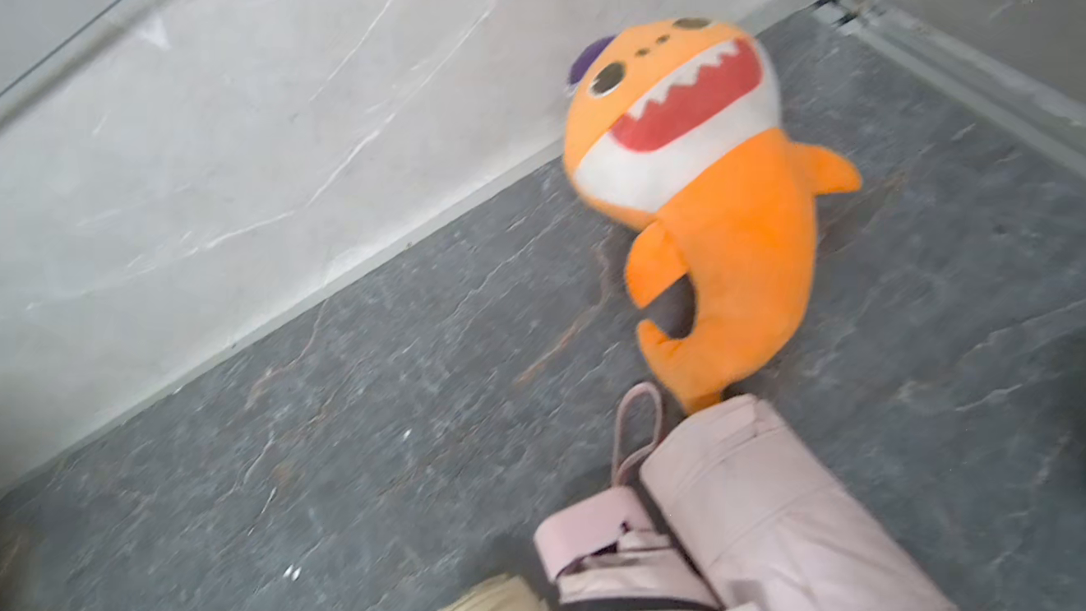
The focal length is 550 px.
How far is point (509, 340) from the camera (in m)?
0.37
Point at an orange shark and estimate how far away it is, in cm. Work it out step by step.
Pixel: (682, 159)
Edge pixels: (650, 24), (784, 344)
Apparent size = sqrt((784 - 650)^2 + (344 - 24)^2) = 347 px
True size: about 18.8 cm
Depth = focal length * true size / apparent size = 550 * 18.8 / 347 = 29.8 cm
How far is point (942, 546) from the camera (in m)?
0.23
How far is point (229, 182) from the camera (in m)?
0.41
